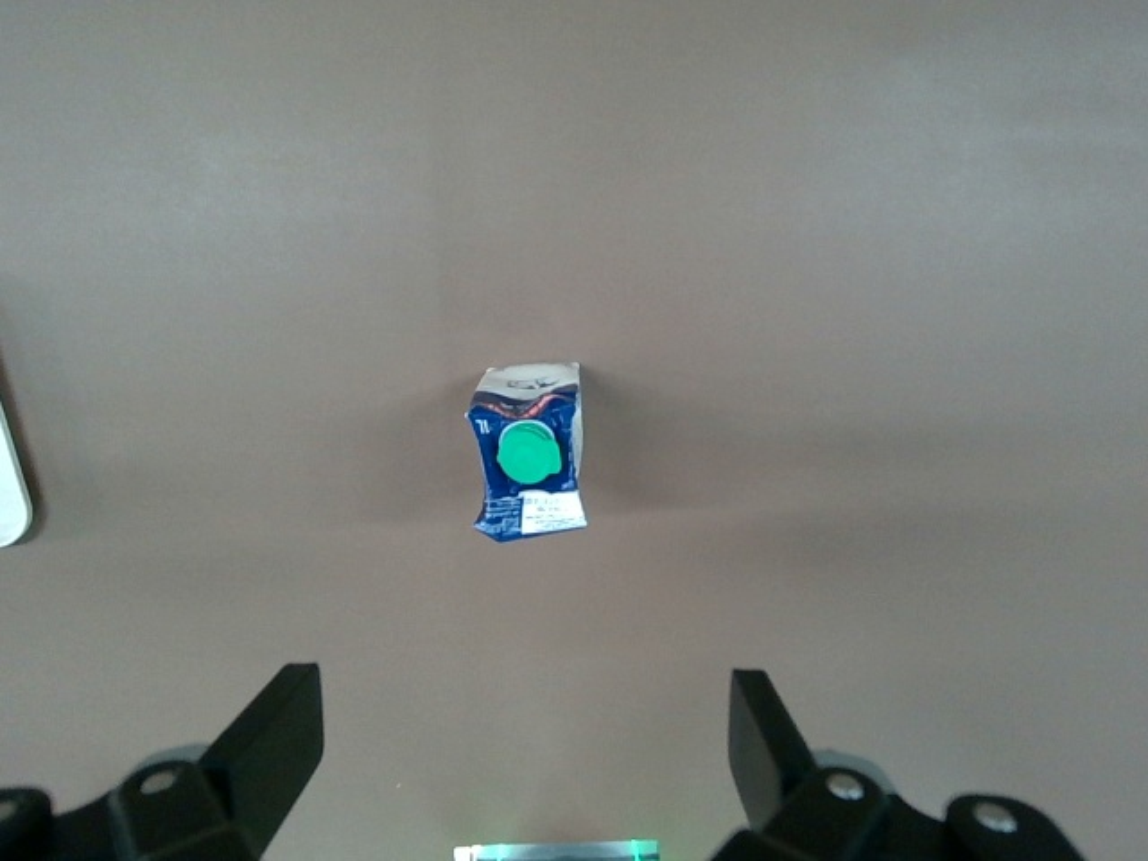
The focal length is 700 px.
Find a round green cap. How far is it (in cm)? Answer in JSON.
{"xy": [528, 447], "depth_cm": 37.6}
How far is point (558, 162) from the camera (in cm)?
52.8
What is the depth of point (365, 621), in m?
0.608
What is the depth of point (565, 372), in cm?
52.7
